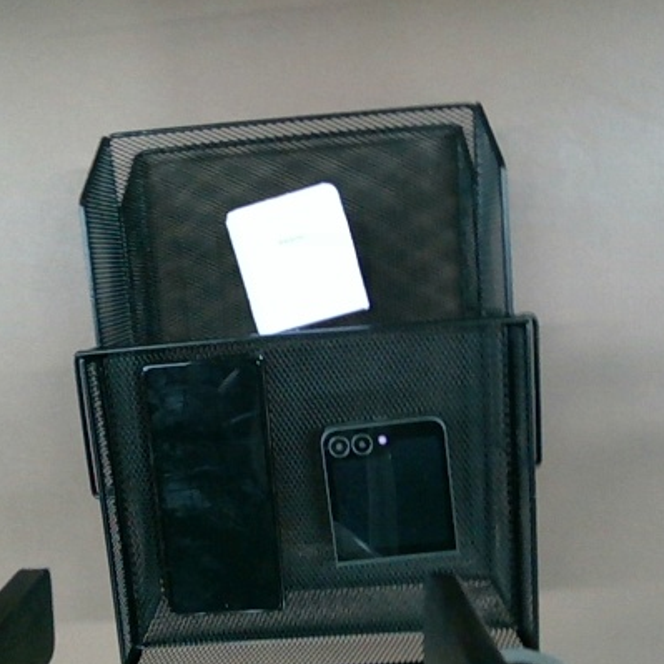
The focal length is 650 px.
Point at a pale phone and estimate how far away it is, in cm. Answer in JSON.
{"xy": [298, 258], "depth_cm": 41.3}
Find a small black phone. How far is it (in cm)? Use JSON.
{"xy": [388, 491], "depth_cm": 37.1}
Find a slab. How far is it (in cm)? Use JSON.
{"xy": [213, 483], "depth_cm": 38.0}
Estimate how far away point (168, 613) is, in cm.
43.1
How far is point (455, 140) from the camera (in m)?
0.477
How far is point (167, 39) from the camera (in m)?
0.479
